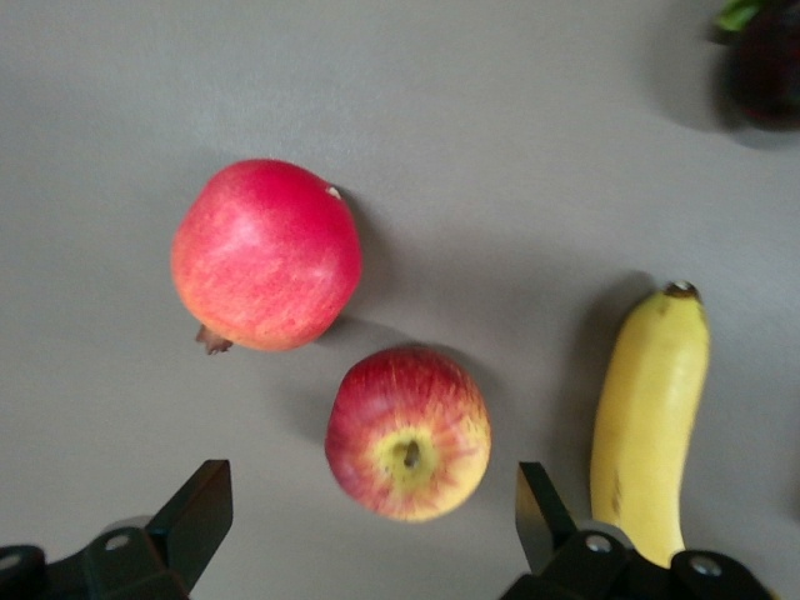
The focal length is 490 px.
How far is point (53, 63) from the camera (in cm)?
23.4
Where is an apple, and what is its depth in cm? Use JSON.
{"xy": [408, 433], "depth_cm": 19.5}
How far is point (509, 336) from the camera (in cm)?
24.8
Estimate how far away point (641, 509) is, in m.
0.219
